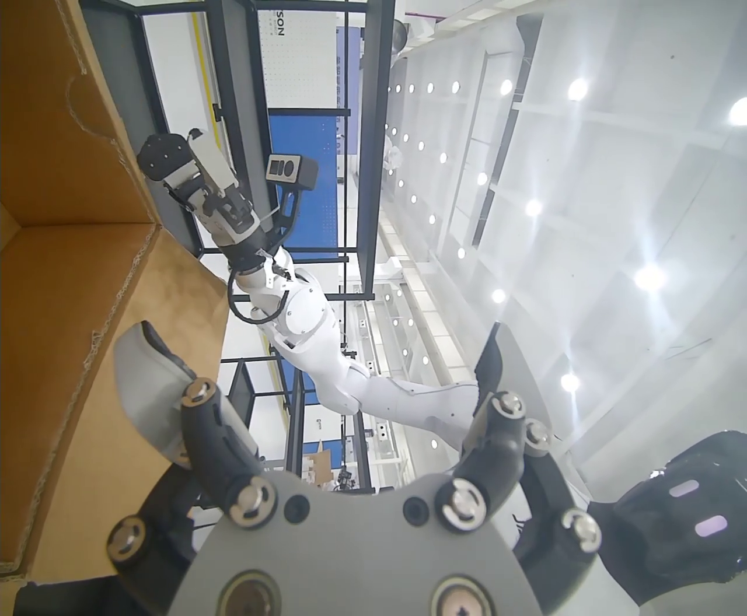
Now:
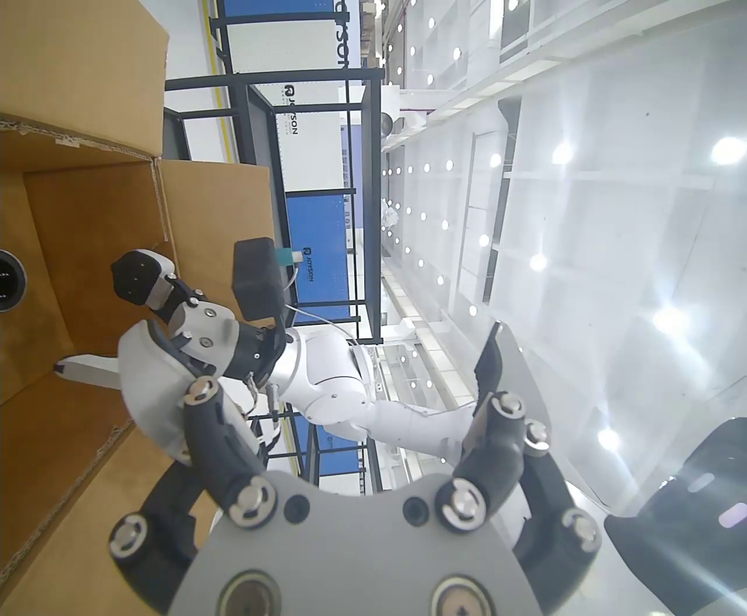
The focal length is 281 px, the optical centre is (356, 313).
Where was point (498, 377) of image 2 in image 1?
on the gripper
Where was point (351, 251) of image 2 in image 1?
[342, 180]
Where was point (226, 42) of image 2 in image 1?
out of view
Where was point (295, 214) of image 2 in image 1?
[279, 135]
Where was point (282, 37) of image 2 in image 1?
out of view
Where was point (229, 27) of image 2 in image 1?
out of view
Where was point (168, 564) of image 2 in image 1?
on the gripper
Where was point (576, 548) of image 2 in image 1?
on the gripper
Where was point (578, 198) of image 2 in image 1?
[586, 141]
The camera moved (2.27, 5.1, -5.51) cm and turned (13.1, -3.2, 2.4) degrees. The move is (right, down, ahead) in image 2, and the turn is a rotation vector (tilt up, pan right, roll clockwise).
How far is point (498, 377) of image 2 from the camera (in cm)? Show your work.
Match in image 1: it moves with the camera, so can't triangulate
Depth by eye ≈ 9.2 cm
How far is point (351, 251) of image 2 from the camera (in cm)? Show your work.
Match in image 1: (342, 180)
Lens distortion: small
Without the rotation = (342, 180) rotated by (-13.1, 3.2, -2.4) degrees = (354, 253)
Shift in x = 354 − 351 = 3 px, too small to triangulate
Depth by eye ≈ 317.5 cm
